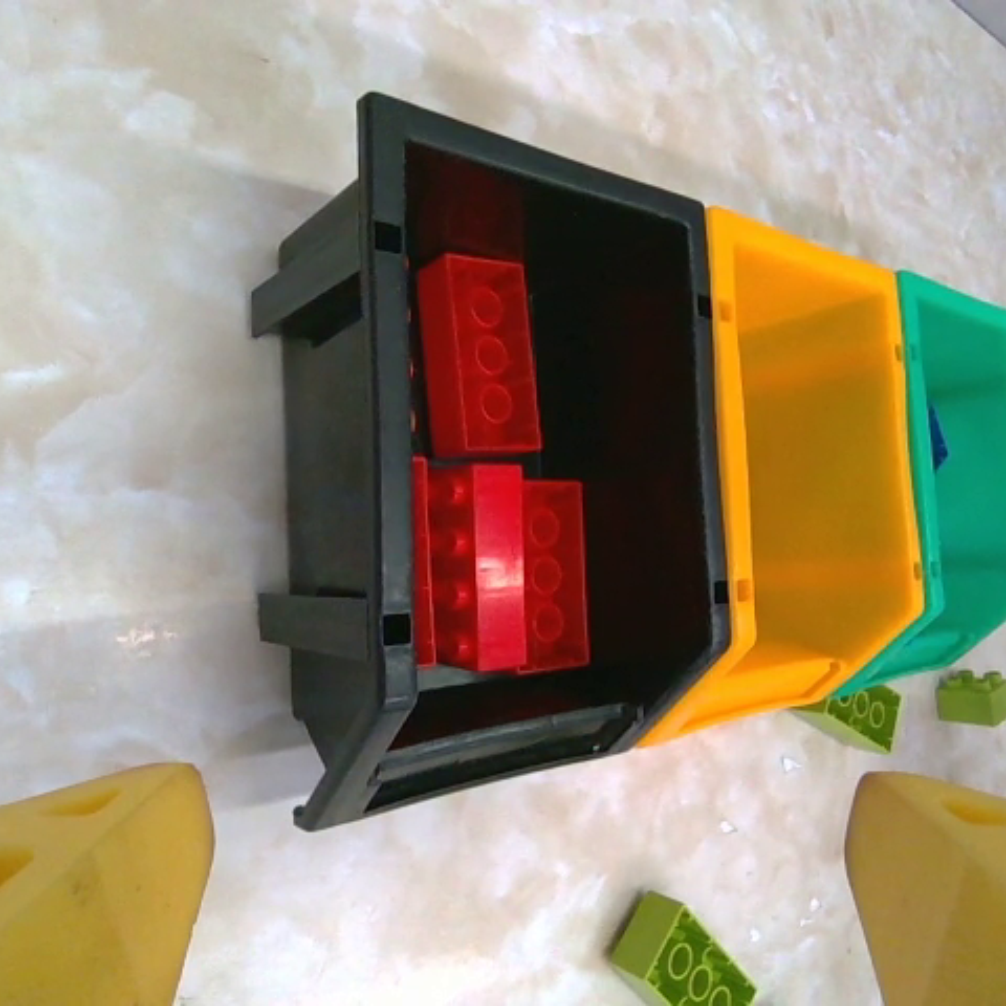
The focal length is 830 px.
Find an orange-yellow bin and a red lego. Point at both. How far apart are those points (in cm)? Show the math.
Orange-yellow bin: pixel (810, 346), depth ≈ 35.3 cm
Red lego: pixel (474, 298), depth ≈ 26.8 cm
Gap across the image ≈ 13.9 cm
Depth gap = 35.3 − 26.8 = 8.5 cm
Total distance = √(gap across the image² + depth gap²) = √(13.9² + 8.5²) = 16.3 cm
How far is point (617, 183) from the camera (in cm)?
23.9
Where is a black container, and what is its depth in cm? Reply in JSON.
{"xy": [613, 250], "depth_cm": 26.3}
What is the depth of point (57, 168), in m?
0.219
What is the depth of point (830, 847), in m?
0.412
